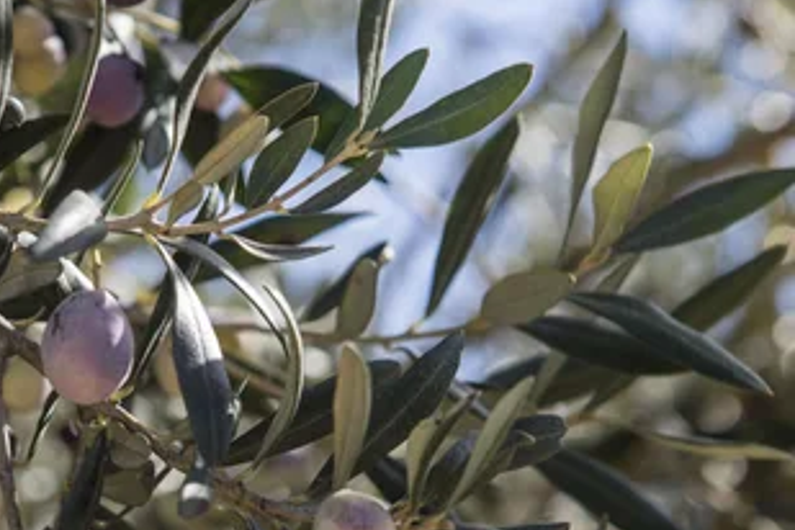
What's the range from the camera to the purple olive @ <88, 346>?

About 503 mm.

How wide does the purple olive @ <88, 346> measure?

About 17 mm.

